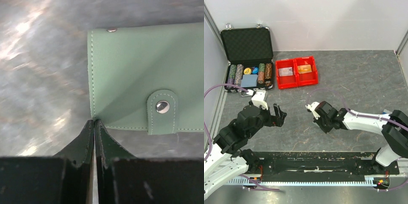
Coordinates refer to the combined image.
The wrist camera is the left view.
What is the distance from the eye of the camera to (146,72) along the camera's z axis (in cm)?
12.3

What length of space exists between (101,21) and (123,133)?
0.307ft

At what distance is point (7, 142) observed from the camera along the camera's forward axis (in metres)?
0.16

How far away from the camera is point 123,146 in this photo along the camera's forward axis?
0.552 ft

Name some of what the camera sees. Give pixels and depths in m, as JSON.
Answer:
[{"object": "card holder", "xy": [168, 72], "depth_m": 0.122}]

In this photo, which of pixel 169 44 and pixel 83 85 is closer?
pixel 169 44

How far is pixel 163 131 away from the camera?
0.14 metres

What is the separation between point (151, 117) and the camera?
13.4 cm

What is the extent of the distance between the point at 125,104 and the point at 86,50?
0.05 meters

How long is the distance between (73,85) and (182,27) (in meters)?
0.09

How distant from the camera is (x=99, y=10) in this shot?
0.13 m

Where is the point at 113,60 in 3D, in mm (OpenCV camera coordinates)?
(8, -27, 121)

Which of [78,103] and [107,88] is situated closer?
[107,88]

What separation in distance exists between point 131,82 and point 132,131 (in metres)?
0.05

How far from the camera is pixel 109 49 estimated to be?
119 millimetres

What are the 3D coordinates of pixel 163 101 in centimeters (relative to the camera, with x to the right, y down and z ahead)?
(4.2, -0.1, 12.8)

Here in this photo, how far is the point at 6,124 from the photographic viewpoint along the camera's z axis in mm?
157
